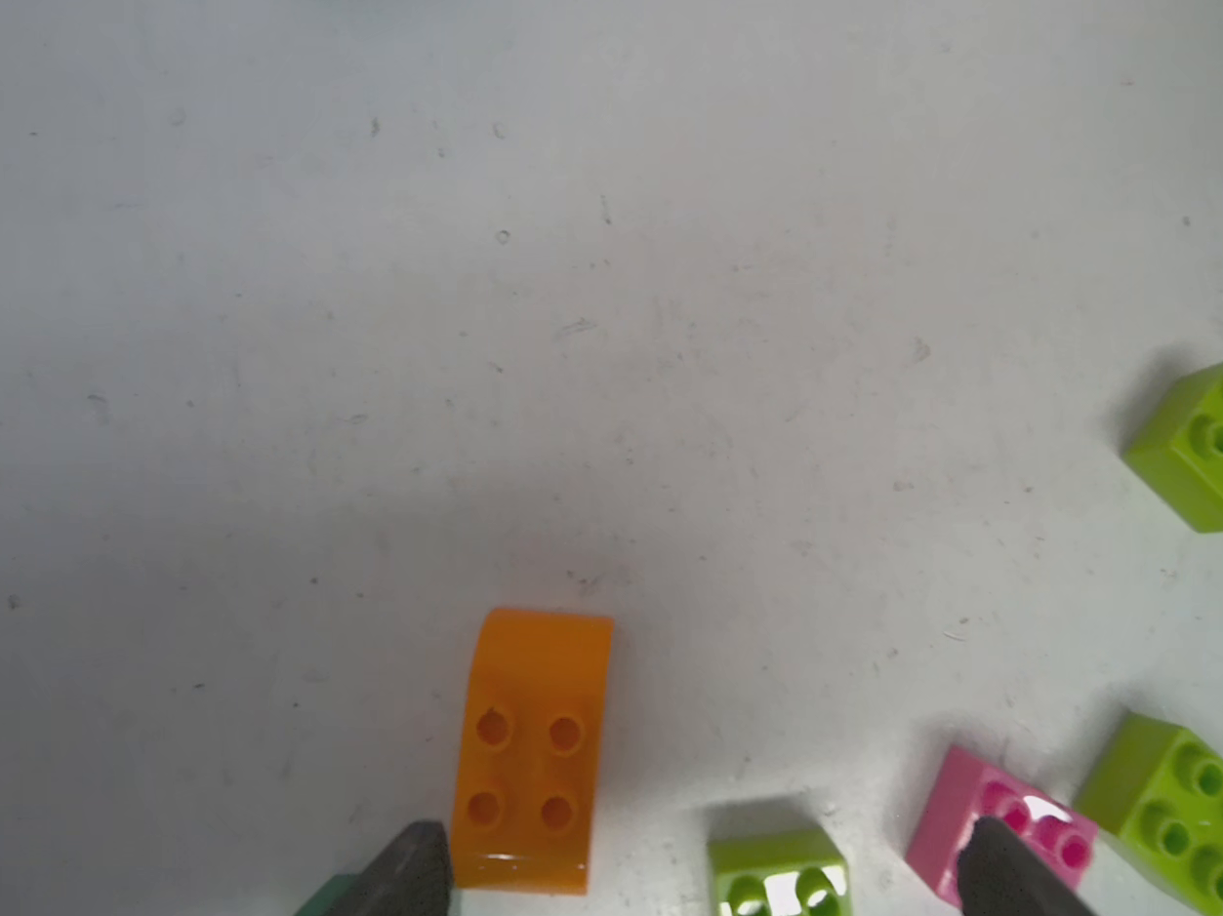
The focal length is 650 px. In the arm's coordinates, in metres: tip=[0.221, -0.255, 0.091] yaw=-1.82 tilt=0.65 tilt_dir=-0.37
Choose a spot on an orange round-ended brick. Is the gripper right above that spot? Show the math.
Orange round-ended brick: at (536, 749)
Spot straight below the gripper: (644, 727)
Error right in the image ≈ -0.026 m
Error up in the image ≈ 0.000 m
Image right, in the arm's axes = (cos(yaw), sin(yaw)) = (cos(-1.82), sin(-1.82)) = (-0.247, -0.969)
Image up, in the arm's axes = (-sin(yaw), cos(yaw)) = (0.969, -0.247)
Move = error right × image right + error up × image up = -0.026 × (-0.247, -0.969) + 0.000 × (0.969, -0.247) = (0.006, 0.025) m
New position = tip + move = (0.221, -0.255) + (0.006, 0.025) = (0.227, -0.230) m
Length of the move = √(0.006² + 0.025²) = 0.026 m
Lined up (within 0.02 m)? 0.026 ≥ 0.02, so no
